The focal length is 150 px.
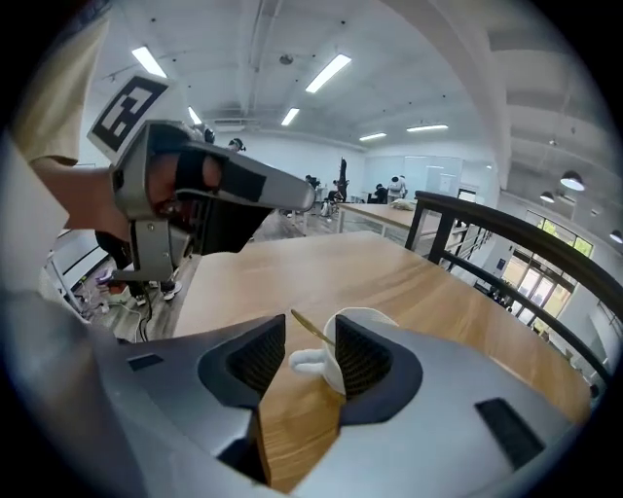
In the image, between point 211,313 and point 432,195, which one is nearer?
point 211,313

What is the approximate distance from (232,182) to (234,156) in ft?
0.057

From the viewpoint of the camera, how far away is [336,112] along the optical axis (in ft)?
12.675

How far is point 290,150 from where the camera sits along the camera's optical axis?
4.801 meters

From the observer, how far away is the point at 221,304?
0.286m

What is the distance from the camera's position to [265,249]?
1.724ft

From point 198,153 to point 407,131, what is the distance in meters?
6.224

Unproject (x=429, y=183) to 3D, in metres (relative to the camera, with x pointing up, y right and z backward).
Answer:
(1.938, 3.628, -3.623)

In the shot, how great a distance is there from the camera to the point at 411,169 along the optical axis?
13.312 feet

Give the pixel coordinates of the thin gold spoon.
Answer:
(314,329)

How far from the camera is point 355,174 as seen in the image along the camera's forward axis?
570.6 centimetres

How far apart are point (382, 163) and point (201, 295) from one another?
252.17 inches

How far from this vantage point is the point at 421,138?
348.5cm

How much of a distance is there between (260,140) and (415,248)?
578.0 centimetres

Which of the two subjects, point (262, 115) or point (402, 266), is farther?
point (262, 115)

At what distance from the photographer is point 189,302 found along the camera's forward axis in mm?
272

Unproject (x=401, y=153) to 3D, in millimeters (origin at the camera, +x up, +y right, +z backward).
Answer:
(3288, 3158, -4220)

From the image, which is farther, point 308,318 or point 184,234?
point 308,318

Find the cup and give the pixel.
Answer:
(366, 313)
